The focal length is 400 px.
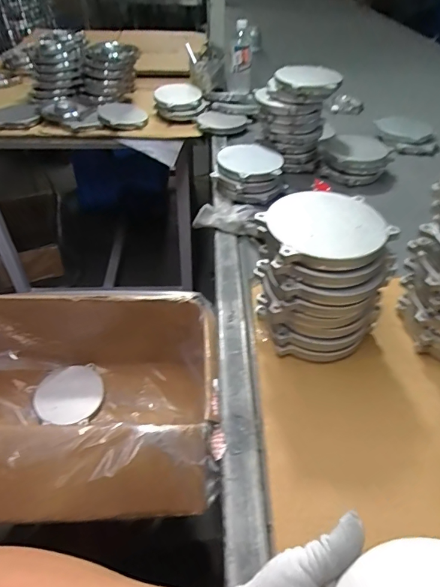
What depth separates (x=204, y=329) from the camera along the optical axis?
717 mm

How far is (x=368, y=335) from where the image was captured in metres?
0.540

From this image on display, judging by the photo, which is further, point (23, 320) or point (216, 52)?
point (216, 52)

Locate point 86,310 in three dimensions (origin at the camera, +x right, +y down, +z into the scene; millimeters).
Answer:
(-256, 33, 767)

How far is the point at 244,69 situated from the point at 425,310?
1064 millimetres

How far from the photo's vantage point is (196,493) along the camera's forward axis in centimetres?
56.0

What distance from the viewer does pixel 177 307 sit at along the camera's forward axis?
77.5cm

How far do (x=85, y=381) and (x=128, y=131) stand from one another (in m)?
0.647

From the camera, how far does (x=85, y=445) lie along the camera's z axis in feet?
1.778

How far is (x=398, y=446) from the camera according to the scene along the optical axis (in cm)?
43.5

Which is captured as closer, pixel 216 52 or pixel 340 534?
pixel 340 534

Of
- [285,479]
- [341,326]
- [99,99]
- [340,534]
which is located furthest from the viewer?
[99,99]

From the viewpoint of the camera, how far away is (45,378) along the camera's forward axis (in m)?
0.811

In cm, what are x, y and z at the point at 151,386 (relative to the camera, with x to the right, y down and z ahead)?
(-14.1, 19.3, 82.5)

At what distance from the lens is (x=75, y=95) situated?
1133mm

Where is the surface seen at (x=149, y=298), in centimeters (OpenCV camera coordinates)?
(-13.5, 1.0, 76.6)

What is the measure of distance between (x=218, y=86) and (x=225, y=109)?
0.197 meters

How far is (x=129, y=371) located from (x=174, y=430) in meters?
0.324

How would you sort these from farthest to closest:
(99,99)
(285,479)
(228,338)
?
1. (99,99)
2. (228,338)
3. (285,479)

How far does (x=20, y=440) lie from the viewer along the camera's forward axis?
1.813 feet

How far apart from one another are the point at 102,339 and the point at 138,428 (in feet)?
0.999

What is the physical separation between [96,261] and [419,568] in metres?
1.650

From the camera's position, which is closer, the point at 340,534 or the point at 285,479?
the point at 340,534
